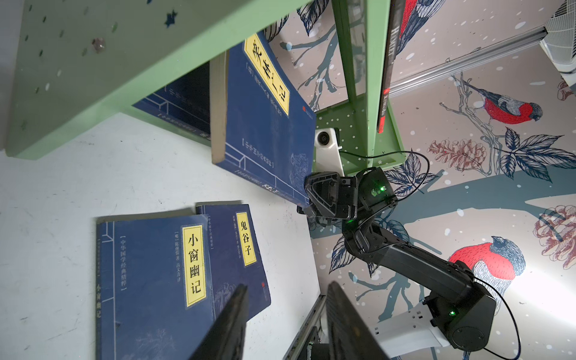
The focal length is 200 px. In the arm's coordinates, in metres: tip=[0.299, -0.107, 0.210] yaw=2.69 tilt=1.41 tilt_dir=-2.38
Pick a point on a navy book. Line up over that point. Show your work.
Navy book: pixel (262, 119)
Spot straight below the gripper: (50, 324)
Gap right in the picture ~ -0.015 m, after correcting for the viewing angle (in raw pixels, the point is right of the landing spot)
Gap up in the picture ~ 0.118 m
Picture right, in the arm's axes = (cos(yaw), sin(yaw)) = (cos(2.69), sin(2.69)) = (-0.900, 0.436)
Picture up, in the arm's axes = (-sin(yaw), cos(yaw)) = (-0.436, -0.900)
Move = gap right * picture right + gap up * picture up = -0.015 * (-0.900, 0.436) + 0.118 * (-0.436, -0.900) = (-0.038, -0.113) m
Goal = tip + move = (0.299, -0.107) + (-0.038, -0.113) = (0.261, -0.220) m
Length of the move = sqrt((-0.038)**2 + (-0.113)**2) = 0.119 m
Already lined up (within 0.02 m)? 0.119 >= 0.02, so no
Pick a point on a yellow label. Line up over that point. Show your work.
Yellow label: pixel (193, 241)
Spot straight below the gripper: (50, 324)
Gap right in the picture ~ 0.093 m
Gap up in the picture ~ 0.097 m
Picture right, in the arm's axes = (cos(yaw), sin(yaw)) = (cos(2.69), sin(2.69)) = (-0.900, 0.436)
Picture up, in the arm's axes = (-sin(yaw), cos(yaw)) = (-0.436, -0.900)
Move = gap right * picture right + gap up * picture up = 0.093 * (-0.900, 0.436) + 0.097 * (-0.436, -0.900) = (-0.126, -0.047) m
Goal = tip + move = (0.299, -0.107) + (-0.126, -0.047) = (0.173, -0.154) m
Length of the move = sqrt((-0.126)**2 + (-0.047)**2) = 0.134 m
Already lined up (within 0.02 m)? 0.134 >= 0.02, so no
